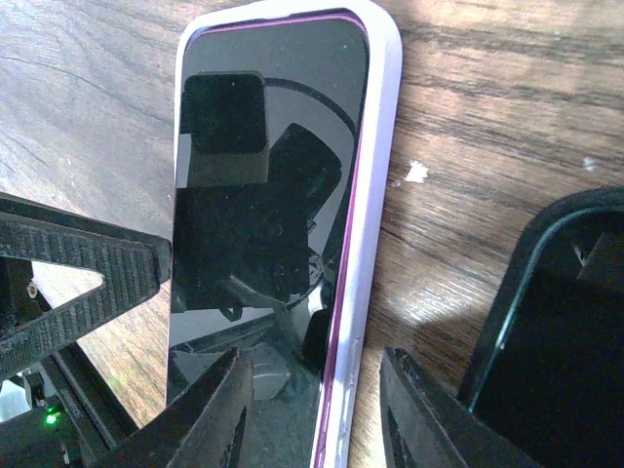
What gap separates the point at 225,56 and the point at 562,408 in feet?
0.379

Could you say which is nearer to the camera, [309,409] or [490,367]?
[490,367]

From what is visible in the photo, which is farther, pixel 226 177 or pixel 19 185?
pixel 19 185

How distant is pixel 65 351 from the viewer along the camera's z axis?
1.025 feet

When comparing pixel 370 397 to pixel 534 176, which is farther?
pixel 370 397

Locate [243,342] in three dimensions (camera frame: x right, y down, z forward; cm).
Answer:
(-2.1, 3.4, 11.9)

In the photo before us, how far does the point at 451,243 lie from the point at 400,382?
33mm

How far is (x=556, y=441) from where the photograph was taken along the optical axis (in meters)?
0.068

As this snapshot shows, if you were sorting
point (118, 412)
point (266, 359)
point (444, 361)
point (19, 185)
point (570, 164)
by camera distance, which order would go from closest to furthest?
1. point (570, 164)
2. point (444, 361)
3. point (266, 359)
4. point (118, 412)
5. point (19, 185)

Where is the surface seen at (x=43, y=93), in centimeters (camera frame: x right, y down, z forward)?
(-17.1, -9.0, 24.1)

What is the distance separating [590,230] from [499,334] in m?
0.024

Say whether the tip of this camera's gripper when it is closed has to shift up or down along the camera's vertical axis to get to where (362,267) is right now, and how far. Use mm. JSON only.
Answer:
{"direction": "up", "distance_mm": 26}

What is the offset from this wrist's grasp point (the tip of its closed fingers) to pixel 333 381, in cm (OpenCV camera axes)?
(0.5, 0.5, 0.6)

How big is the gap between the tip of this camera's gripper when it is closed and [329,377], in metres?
0.008

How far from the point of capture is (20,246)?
0.101m

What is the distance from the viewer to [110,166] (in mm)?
194

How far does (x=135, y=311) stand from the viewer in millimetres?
202

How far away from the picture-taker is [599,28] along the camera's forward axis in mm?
64

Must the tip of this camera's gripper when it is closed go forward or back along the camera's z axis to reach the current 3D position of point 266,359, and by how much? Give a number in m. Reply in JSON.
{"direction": "forward", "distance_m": 0.018}

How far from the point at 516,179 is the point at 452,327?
3.6cm

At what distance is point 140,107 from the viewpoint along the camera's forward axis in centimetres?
16.5

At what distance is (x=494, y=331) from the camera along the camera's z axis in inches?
2.81

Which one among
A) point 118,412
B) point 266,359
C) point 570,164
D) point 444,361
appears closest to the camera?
point 570,164

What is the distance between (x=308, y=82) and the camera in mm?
93

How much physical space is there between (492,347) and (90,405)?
0.307 m

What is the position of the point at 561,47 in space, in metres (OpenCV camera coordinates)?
(0.045, -0.034, 0.068)

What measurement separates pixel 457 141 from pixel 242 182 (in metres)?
0.059
